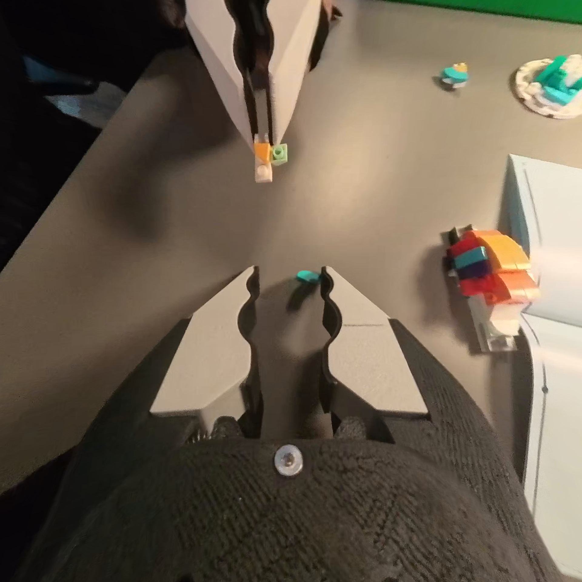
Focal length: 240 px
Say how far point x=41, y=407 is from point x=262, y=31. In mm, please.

254

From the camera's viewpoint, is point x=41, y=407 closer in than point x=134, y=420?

no

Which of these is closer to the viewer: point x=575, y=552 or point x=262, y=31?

point x=575, y=552

